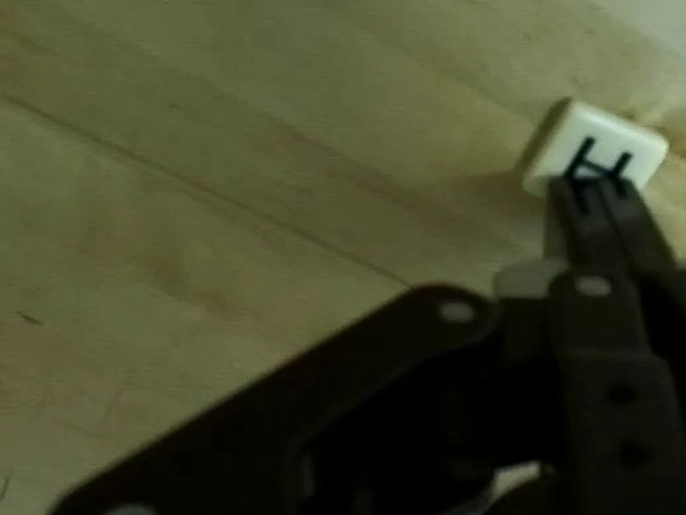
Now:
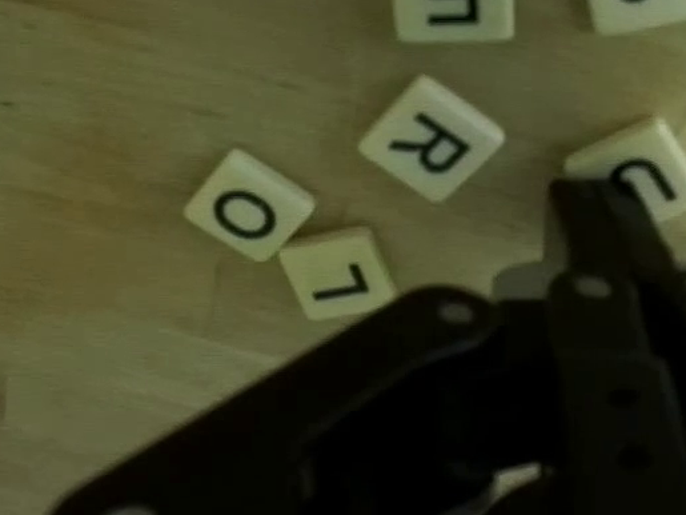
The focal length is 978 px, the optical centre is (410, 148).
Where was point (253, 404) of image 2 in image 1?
on the gripper
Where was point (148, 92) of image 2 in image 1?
out of view
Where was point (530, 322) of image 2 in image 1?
on the gripper
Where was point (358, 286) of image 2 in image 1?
out of view
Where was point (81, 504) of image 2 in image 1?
on the gripper
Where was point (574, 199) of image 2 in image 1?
on the gripper
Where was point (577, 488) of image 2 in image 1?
on the gripper
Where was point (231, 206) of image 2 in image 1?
out of view
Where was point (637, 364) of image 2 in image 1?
on the gripper
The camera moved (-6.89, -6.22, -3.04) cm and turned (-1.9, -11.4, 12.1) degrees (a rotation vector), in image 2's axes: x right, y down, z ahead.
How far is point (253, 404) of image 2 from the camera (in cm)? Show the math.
Match in image 1: it moves with the camera, so can't triangulate
Depth ≈ 10.3 cm
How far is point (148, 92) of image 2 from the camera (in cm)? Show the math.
Match in image 1: out of view, so can't triangulate
Depth ≈ 17.3 cm
